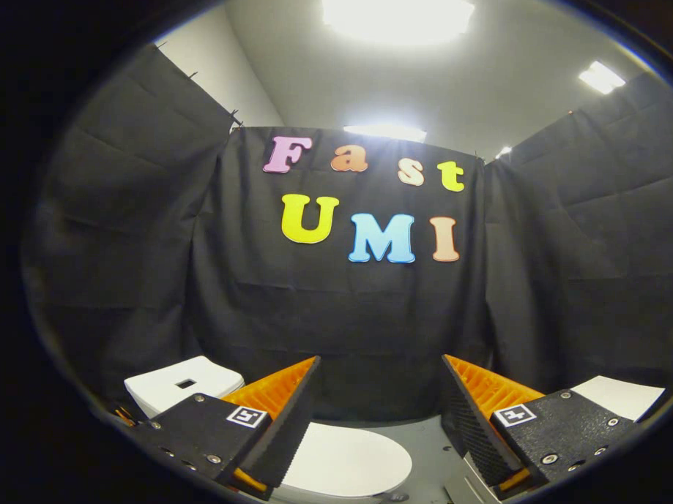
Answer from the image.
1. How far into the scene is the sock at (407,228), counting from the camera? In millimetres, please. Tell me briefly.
I don't see any sock in this image.
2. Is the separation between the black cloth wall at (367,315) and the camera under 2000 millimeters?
Yes.
